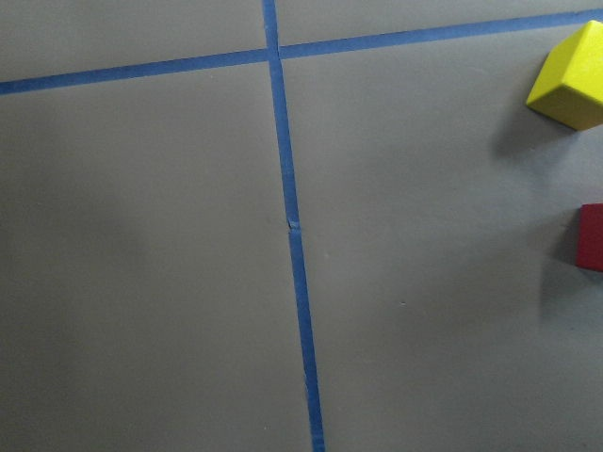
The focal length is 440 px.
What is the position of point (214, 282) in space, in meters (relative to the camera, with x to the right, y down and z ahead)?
(-0.068, 0.043, 0.343)

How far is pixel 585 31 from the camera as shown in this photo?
11.32 inches

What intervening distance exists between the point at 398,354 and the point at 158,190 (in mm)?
226

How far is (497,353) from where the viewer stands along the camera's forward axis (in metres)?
0.340

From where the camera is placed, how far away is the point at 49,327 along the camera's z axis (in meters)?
0.345

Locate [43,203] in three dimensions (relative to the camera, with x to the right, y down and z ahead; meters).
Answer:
(-0.203, -0.019, 0.344)

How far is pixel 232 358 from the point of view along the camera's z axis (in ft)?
1.126

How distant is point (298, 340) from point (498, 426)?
0.170 m

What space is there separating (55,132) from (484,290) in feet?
1.170

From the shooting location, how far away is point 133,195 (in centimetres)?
34.2

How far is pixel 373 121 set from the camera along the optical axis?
33.8 cm

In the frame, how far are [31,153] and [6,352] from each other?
0.160 m

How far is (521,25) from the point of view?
1.100 feet

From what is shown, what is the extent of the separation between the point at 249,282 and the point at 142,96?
0.167 metres

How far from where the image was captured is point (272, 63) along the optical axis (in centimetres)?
33.9

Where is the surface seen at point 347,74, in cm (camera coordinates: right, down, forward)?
(3.5, -11.9, 33.8)

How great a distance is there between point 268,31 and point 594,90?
0.763 feet

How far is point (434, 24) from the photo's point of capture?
0.336m
